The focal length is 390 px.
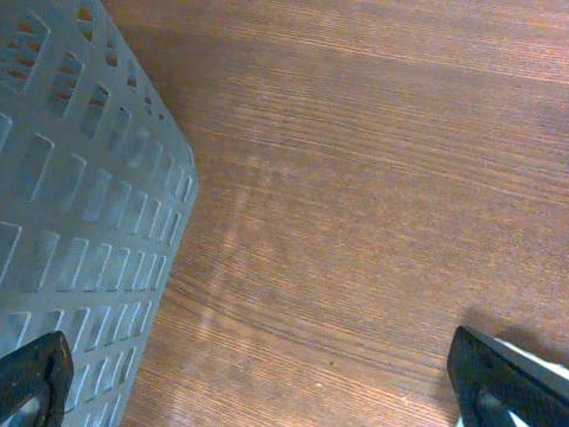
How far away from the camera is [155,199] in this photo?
266 millimetres

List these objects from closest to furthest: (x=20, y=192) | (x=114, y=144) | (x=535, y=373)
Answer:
(x=535, y=373) < (x=20, y=192) < (x=114, y=144)

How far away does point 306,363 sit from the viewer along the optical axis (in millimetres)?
316

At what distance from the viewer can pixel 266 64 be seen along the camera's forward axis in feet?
1.269

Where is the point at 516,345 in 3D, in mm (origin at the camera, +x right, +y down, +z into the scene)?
(173, 99, 295)

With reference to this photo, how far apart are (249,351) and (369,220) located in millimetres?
151

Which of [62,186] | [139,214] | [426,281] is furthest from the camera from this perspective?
[426,281]

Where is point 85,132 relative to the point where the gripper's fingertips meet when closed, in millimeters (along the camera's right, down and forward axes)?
(-86, -72, 79)

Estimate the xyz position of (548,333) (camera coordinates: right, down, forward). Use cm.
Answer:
(19.5, 8.9, 29.3)

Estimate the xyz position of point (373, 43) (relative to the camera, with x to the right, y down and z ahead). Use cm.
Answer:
(8.5, -16.3, 37.2)

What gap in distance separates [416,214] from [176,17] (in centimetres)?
33.1

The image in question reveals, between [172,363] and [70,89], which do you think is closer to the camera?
[70,89]

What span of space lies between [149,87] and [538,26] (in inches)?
13.36

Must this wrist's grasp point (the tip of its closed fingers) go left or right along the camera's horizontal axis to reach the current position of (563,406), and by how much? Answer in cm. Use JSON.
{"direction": "right", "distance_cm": 5.0}

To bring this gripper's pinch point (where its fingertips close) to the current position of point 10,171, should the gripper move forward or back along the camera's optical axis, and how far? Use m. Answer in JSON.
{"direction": "forward", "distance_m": 0.042}

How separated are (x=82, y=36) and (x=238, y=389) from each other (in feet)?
0.915

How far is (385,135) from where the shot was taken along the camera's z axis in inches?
13.75

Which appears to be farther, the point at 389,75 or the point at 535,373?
the point at 389,75

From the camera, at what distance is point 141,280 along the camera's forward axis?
27.7 cm

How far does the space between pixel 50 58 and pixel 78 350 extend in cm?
15.5

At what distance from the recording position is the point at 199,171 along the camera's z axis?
1.217 feet

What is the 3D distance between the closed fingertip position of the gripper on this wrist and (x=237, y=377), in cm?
25.1

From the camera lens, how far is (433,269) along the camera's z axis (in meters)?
0.317

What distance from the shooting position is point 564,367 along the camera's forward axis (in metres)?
0.287

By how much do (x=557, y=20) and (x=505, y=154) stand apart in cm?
13.4

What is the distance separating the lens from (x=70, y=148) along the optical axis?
6.54 inches

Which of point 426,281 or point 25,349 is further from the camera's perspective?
point 426,281
